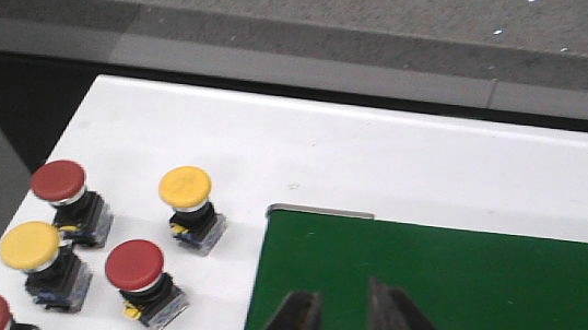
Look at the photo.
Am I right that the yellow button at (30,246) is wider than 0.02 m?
yes
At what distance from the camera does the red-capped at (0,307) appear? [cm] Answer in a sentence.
From where the picture was taken, the red-capped at (0,307) is about 33.6 cm away.
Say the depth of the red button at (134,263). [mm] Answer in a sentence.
The red button at (134,263) lies at roughly 358 mm from the camera.
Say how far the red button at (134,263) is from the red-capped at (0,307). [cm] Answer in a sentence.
As the crow flies, the red button at (134,263) to the red-capped at (0,307) is 8.2 cm.
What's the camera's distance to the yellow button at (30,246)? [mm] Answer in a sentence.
The camera sees the yellow button at (30,246) at a depth of 362 mm.
